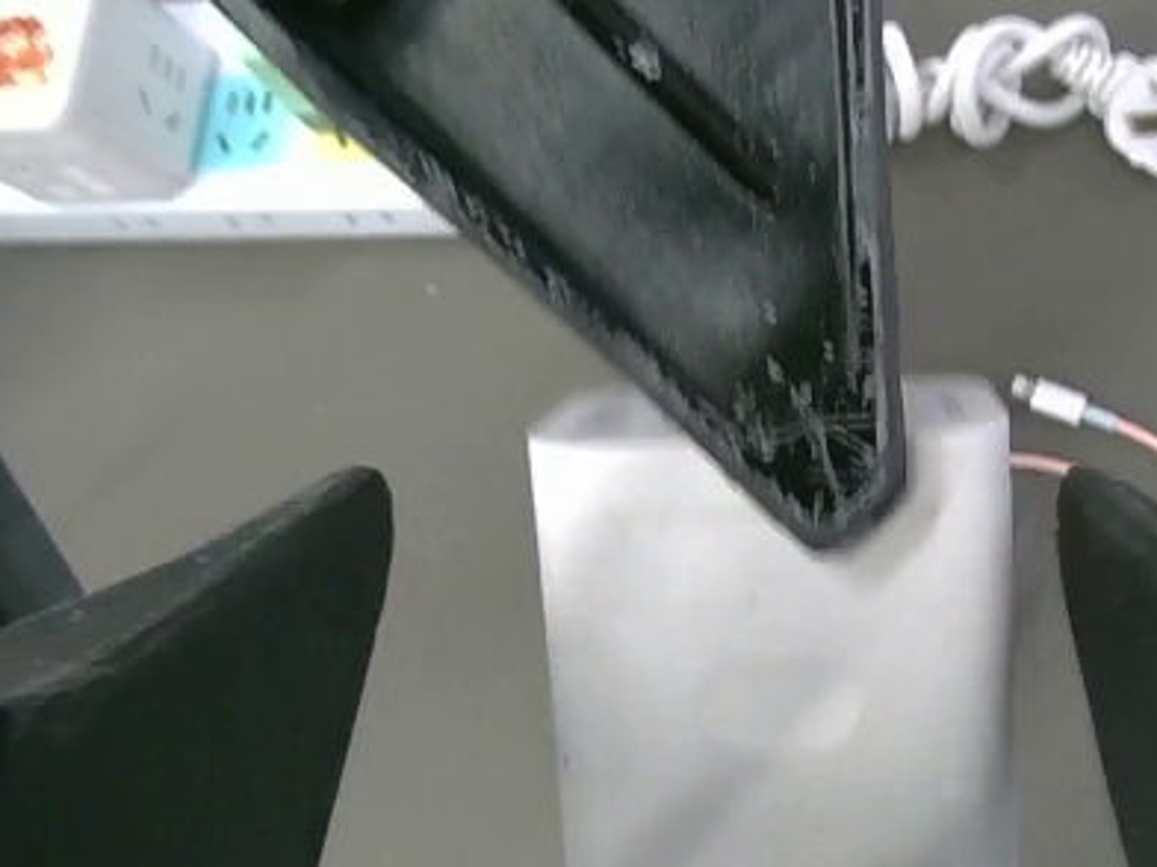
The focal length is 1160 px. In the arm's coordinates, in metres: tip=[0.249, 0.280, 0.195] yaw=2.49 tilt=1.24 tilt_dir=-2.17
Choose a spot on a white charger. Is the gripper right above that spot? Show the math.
White charger: at (783, 718)
Going straight down, the gripper lands at: (723, 493)
Error right in the picture ≈ 0.009 m
Error up in the picture ≈ -0.028 m
Picture right, in the arm's axes = (cos(yaw), sin(yaw)) = (cos(2.49), sin(2.49)) = (-0.795, 0.606)
Picture up, in the arm's axes = (-sin(yaw), cos(yaw)) = (-0.606, -0.795)
Move = error right · picture right + error up · picture up = 0.009 · (-0.795, 0.606) + (-0.028) · (-0.606, -0.795) = (0.010, 0.028) m
New position = tip + move = (0.249, 0.280) + (0.010, 0.028) = (0.259, 0.308) m
Distance to move = √(0.010² + 0.028²) = 0.030 m
Lined up (within 0.02 m)? 0.030 ≥ 0.02, so no
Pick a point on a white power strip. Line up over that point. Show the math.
White power strip: at (275, 178)
Going straight down, the gripper lands at: (723, 493)
Error right in the picture ≈ -0.167 m
Error up in the picture ≈ 0.142 m
Picture right, in the arm's axes = (cos(yaw), sin(yaw)) = (cos(2.49), sin(2.49)) = (-0.795, 0.606)
Picture up, in the arm's axes = (-sin(yaw), cos(yaw)) = (-0.606, -0.795)
Move = error right · picture right + error up · picture up = -0.167 · (-0.795, 0.606) + 0.142 · (-0.606, -0.795) = (0.047, -0.214) m
New position = tip + move = (0.249, 0.280) + (0.047, -0.214) = (0.296, 0.066) m
Distance to move = √(0.047² + (-0.214)²) = 0.219 m
Lined up already (within 0.02 m)? 0.219 ≥ 0.02, so no
